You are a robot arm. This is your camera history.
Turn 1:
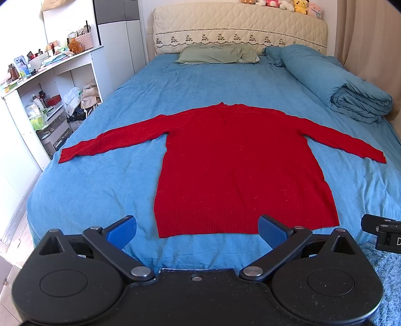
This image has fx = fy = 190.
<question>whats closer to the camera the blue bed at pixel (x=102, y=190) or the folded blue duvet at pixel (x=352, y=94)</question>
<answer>The blue bed.</answer>
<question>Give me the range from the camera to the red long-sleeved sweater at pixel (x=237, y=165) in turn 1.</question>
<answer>34.6 cm.</answer>
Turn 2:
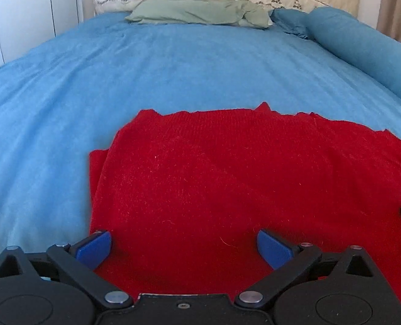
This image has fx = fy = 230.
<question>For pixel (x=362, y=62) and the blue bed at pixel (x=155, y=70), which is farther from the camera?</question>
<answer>Pixel (x=362, y=62).</answer>
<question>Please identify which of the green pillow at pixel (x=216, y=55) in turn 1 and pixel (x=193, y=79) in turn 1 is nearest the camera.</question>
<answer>Pixel (x=193, y=79) in turn 1.</answer>
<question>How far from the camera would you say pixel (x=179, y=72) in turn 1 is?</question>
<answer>115.8 cm.</answer>
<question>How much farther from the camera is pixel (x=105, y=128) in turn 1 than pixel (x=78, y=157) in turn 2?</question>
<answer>31.3 cm.</answer>
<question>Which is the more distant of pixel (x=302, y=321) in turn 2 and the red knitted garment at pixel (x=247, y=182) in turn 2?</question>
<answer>The red knitted garment at pixel (x=247, y=182) in turn 2.</answer>
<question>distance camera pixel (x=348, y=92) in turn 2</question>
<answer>38.5 cm.</answer>
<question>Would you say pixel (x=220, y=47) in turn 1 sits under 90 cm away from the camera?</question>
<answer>No.</answer>
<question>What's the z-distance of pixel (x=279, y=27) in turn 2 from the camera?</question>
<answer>101.4 cm.</answer>
